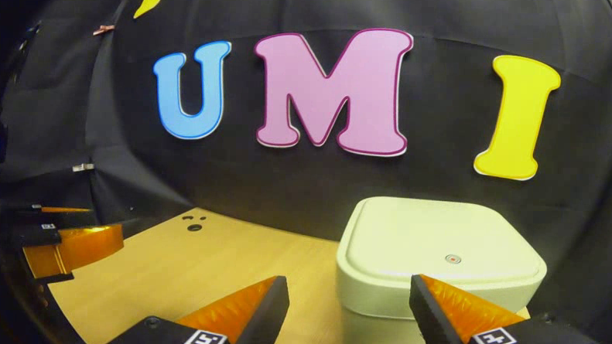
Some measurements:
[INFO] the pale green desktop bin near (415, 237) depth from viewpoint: 0.214m
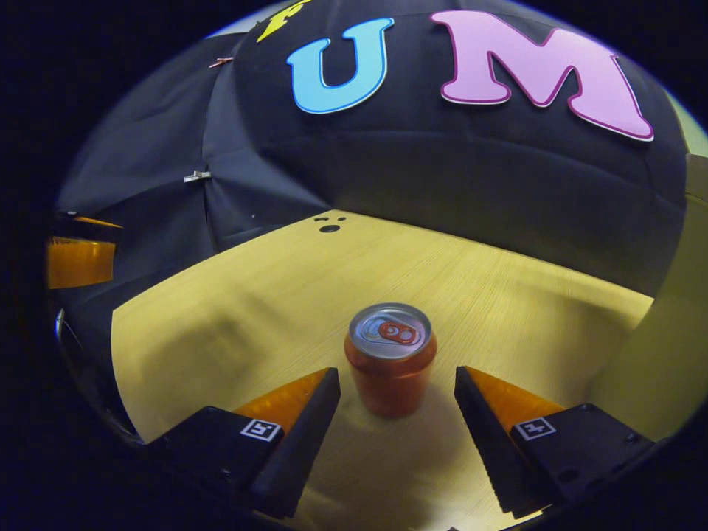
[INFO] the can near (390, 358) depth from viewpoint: 0.123m
